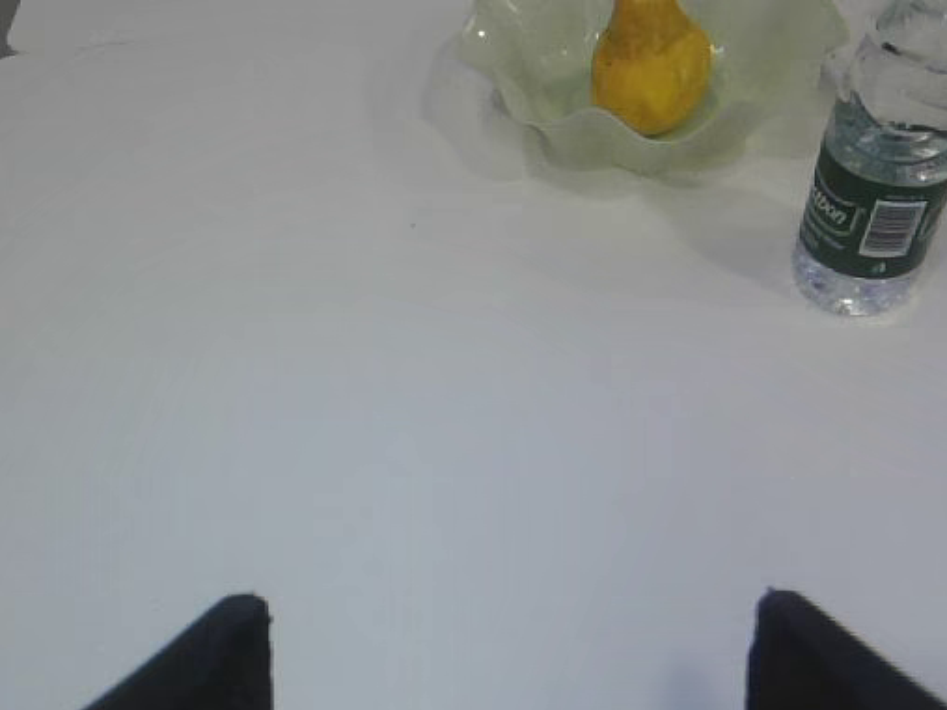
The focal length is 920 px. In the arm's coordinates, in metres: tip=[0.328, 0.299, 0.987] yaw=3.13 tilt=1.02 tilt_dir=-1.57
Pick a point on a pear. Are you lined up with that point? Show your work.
Pear: at (651, 64)
Spot straight below the gripper: below the picture
Offset right in the picture ≈ 0.074 m
Offset up in the picture ≈ 0.402 m
Picture right, in the arm's axes = (cos(yaw), sin(yaw)) = (cos(3.13), sin(3.13)) = (-1.000, 0.012)
Picture up, in the arm's axes = (-sin(yaw), cos(yaw)) = (-0.012, -1.000)
Move = offset right * picture right + offset up * picture up = 0.074 * (-1.000, 0.012) + 0.402 * (-0.012, -1.000) = (-0.079, -0.401) m
Goal = tip + move = (0.328, 0.299) + (-0.079, -0.401) = (0.249, -0.102) m
Length of the move = sqrt((-0.079)^2 + (-0.401)^2) = 0.409 m
Lined up (within 0.02 m)? 0.409 >= 0.02, so no
